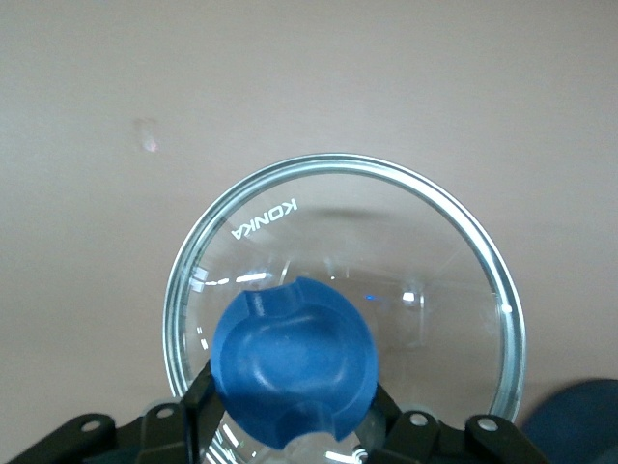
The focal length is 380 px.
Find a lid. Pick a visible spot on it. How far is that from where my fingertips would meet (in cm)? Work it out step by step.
Where the fingertips would meet: at (288, 377), depth ≈ 16.4 cm
Lid: at (359, 224), depth ≈ 32.0 cm
Forward = object depth − fingertip depth = 32.0 − 16.4 = 15.6 cm
Right of the fingertips ≈ 5.1 cm
Down from the fingertips ≈ -7.2 cm
Total distance = √(forward² + right² + down²) = √(15.6² + 5.1² + (-7.2)²) = 17.9 cm
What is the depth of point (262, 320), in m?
0.128
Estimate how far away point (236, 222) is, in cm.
28.6
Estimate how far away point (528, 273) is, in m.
0.308
